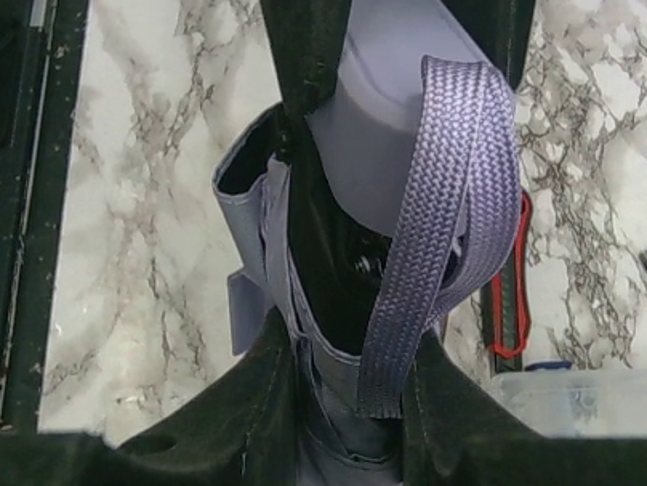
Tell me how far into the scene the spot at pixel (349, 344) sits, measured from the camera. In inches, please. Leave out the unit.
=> 4.3
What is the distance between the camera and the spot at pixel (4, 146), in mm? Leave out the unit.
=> 492
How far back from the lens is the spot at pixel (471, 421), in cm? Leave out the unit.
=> 8.1
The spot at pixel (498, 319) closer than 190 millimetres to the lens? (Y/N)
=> N
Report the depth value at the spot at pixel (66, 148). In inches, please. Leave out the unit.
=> 19.6
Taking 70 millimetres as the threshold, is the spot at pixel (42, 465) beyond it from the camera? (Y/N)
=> N
